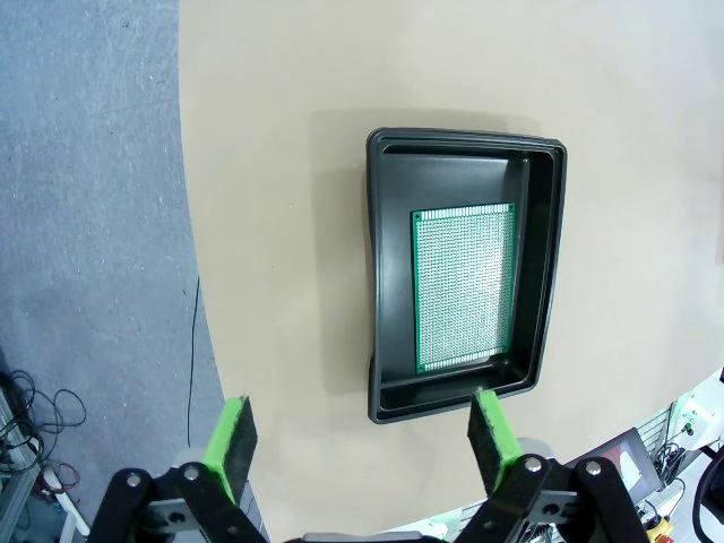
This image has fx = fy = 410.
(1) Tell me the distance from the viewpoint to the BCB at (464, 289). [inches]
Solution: approximately 11.3 inches
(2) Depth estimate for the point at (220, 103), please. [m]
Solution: approximately 0.209 metres
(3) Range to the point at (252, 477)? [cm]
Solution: approximately 28.7 centimetres
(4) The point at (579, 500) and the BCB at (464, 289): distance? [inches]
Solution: approximately 8.3 inches
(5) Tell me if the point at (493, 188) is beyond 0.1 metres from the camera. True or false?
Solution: true
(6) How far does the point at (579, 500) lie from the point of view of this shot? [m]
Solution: approximately 0.084 metres
